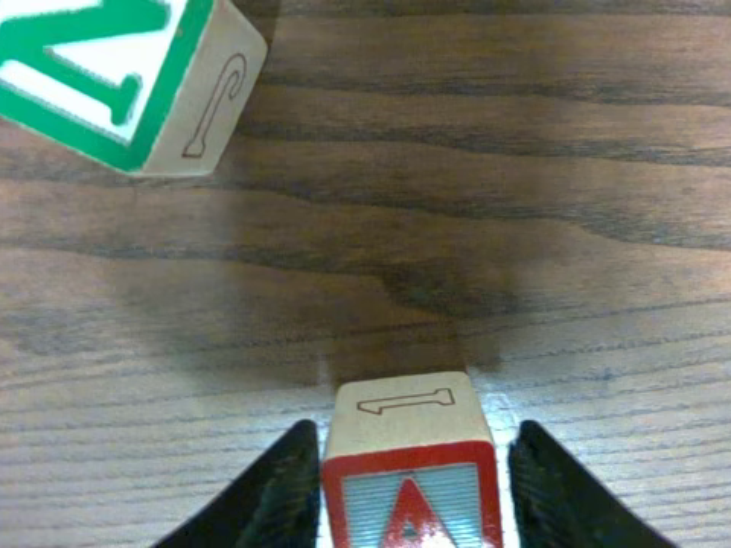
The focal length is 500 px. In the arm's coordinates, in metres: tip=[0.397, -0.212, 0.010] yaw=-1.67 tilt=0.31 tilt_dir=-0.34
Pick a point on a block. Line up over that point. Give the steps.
Block: at (122, 75)
Where the gripper would land: (407, 449)
Offset right in the image ≈ -0.041 m
Offset up in the image ≈ 0.064 m
Image right, in the arm's axes = (cos(yaw), sin(yaw)) = (cos(-1.67), sin(-1.67)) = (-0.099, -0.995)
Image up, in the arm's axes = (-sin(yaw), cos(yaw)) = (0.995, -0.099)
Move = offset right × image right + offset up × image up = -0.041 × (-0.099, -0.995) + 0.064 × (0.995, -0.099) = (0.068, 0.034) m
Target = tip + move = (0.397, -0.212) + (0.068, 0.034) = (0.465, -0.178) m
Length of the move = √(0.068² + 0.034²) = 0.076 m
Lined up already (within 0.02 m)? 0.076 ≥ 0.02, so no
